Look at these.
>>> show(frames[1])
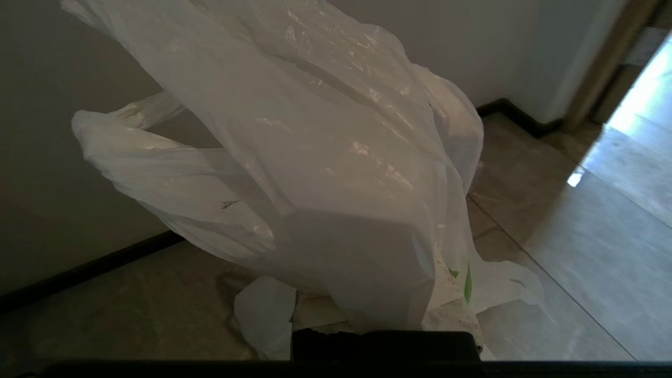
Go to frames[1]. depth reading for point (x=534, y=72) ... 1132 millimeters
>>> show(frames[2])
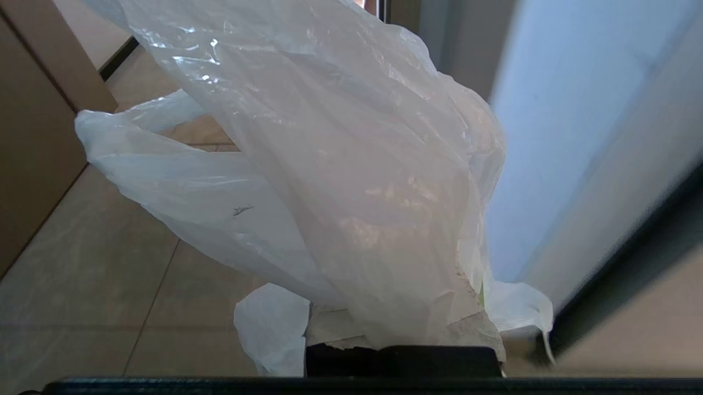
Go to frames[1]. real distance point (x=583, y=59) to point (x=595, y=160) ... 318 millimeters
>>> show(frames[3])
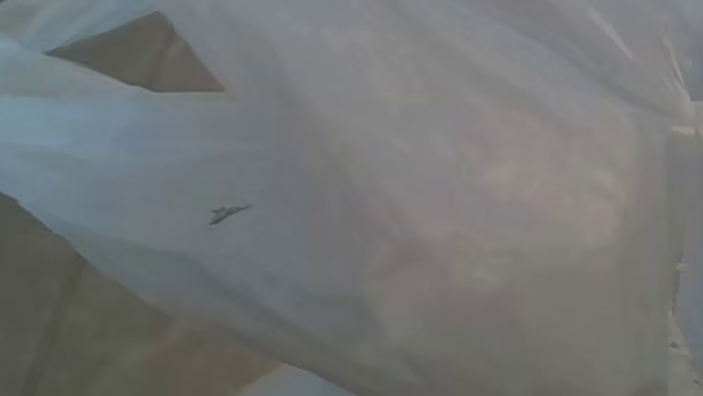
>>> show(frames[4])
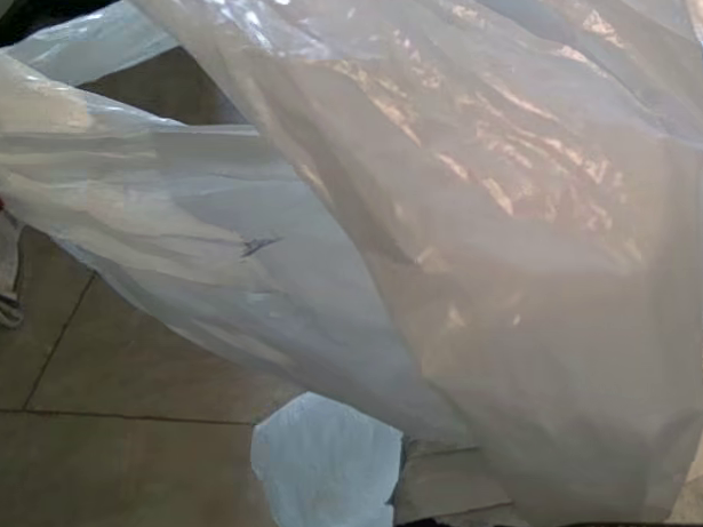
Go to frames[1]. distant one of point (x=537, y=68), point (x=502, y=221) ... Point (x=537, y=68)
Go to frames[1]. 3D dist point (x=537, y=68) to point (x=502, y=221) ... 591 millimeters
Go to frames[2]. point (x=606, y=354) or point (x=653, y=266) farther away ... Point (x=606, y=354)
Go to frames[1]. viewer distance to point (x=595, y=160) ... 1013 millimeters
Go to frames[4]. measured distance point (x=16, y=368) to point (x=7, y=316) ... 78 millimeters
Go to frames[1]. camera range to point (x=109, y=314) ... 758 millimeters
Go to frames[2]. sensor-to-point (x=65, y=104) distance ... 1038 millimeters
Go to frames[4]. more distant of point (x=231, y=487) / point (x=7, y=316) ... Point (x=7, y=316)
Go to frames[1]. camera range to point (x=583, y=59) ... 1036 millimeters
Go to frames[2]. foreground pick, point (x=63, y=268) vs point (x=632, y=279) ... Point (x=632, y=279)
